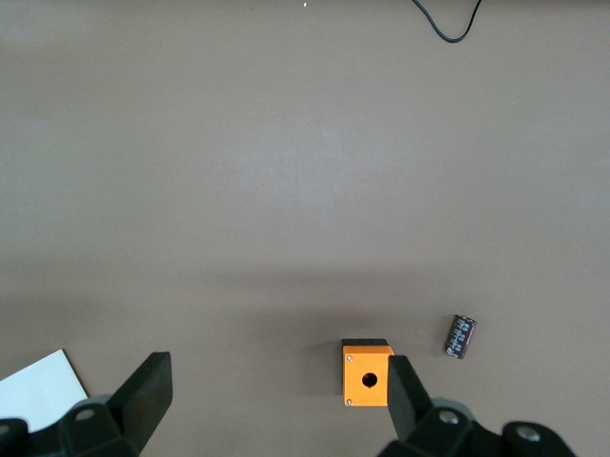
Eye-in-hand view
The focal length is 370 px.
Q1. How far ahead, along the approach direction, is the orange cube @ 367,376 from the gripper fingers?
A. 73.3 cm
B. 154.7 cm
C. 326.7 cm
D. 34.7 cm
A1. D

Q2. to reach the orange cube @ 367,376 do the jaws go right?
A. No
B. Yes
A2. B

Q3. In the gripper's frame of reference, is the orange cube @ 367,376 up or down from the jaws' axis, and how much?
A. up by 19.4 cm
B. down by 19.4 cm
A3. B

